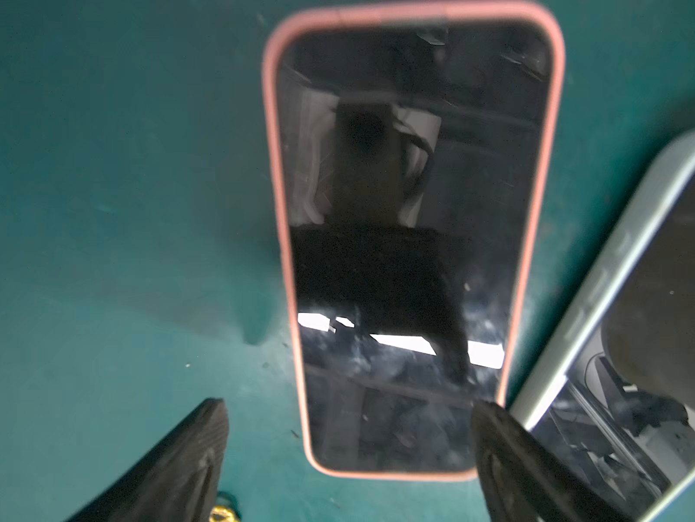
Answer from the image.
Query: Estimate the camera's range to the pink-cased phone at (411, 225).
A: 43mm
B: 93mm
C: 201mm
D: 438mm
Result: B
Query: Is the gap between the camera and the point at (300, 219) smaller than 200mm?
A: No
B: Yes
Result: B
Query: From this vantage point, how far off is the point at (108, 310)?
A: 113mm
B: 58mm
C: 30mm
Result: A
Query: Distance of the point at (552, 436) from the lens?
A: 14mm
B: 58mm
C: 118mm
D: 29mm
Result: C
